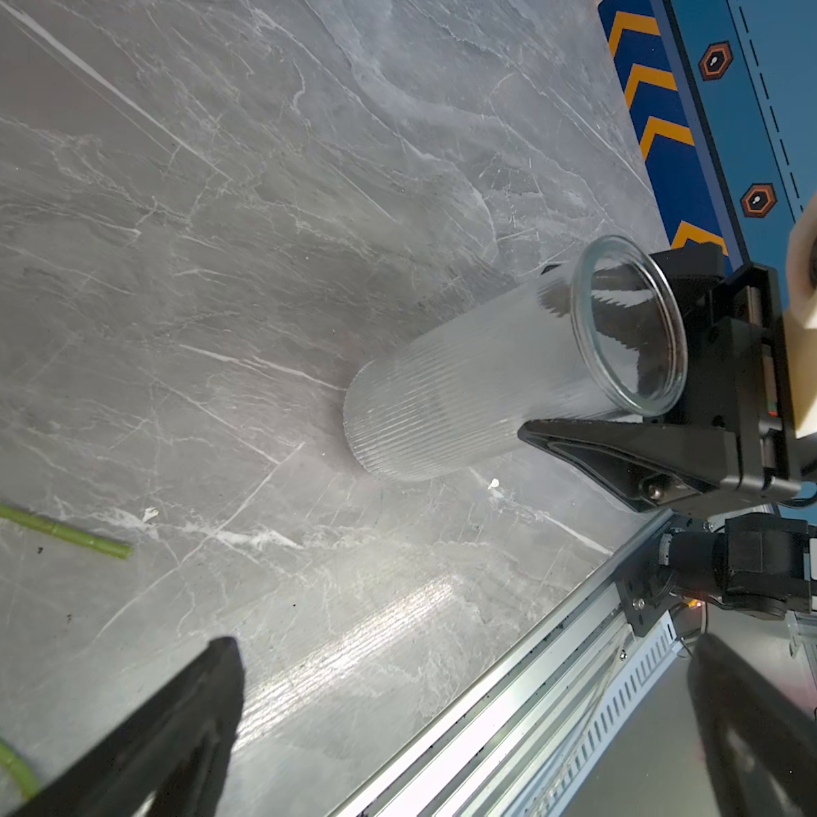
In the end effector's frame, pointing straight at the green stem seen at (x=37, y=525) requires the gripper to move down.
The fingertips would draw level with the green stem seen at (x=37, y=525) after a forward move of 11.1 cm.
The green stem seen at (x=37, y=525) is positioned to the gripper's left.
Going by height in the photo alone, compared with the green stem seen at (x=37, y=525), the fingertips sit lower.
